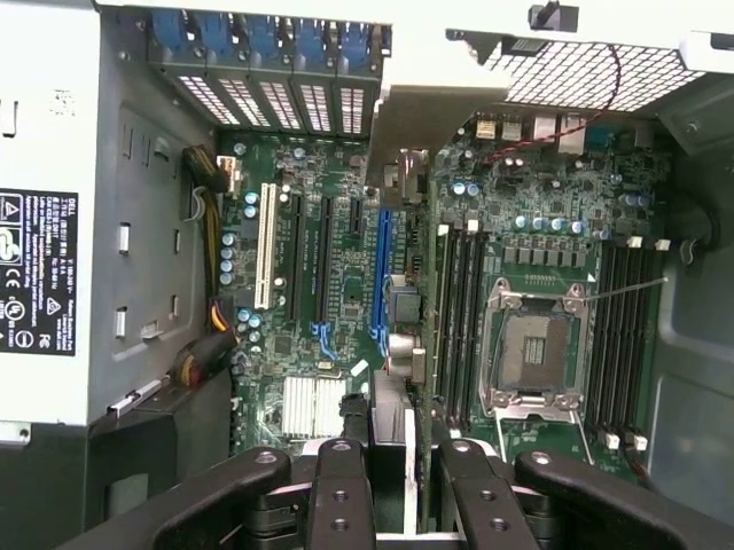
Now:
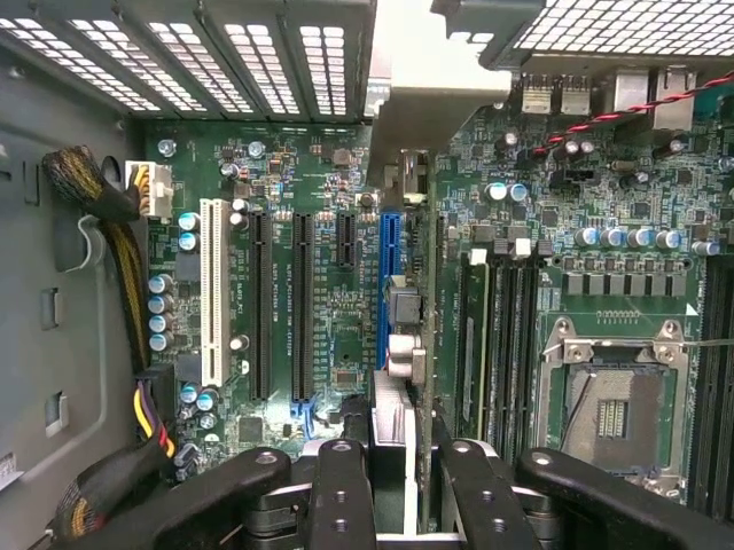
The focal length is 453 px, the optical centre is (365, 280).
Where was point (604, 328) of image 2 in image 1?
[530, 287]
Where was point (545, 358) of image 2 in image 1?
[488, 305]
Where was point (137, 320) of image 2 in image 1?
[212, 262]
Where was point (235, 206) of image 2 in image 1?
[284, 190]
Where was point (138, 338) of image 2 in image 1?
[212, 274]
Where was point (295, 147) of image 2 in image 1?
[325, 153]
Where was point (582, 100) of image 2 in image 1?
[516, 131]
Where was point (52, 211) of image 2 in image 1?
[180, 183]
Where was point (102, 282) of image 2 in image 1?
[196, 233]
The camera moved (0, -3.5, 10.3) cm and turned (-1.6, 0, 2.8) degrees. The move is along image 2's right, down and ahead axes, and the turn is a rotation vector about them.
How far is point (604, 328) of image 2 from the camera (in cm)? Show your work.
Match in image 1: (530, 287)
Lens distortion: small
With the camera's turn undone = (530, 287) rotated by (1.6, 0, -2.8) degrees = (530, 266)
Disparity in x = 530 - 604 = -74 px
Pixels from centre = 530 - 365 = 165 px
Depth = (focal length * move right - pixels from centre * move ahead) / disparity = (453 * 0 - 165 * 10.3) / (-74) = (0 - 1699.5) / (-74) = -1699.5 / (-74) = 23.0 cm
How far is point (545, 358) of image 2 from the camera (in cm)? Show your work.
Match in image 1: (488, 305)
Lens distortion: small
With the camera's turn undone = (488, 305) rotated by (1.6, 0, -2.8) degrees = (489, 286)
Disparity in y = 286 - 358 = -72 px
Pixels from centre = 286 - 280 = 6 px
Depth = (focal length * move down - pixels from centre * move ahead) / disparity = (453 * (-3.5) - 6 * 10.3) / (-72) = (-1585.5 - 61.8) / (-72) = -1647.3 / (-72) = 22.9 cm
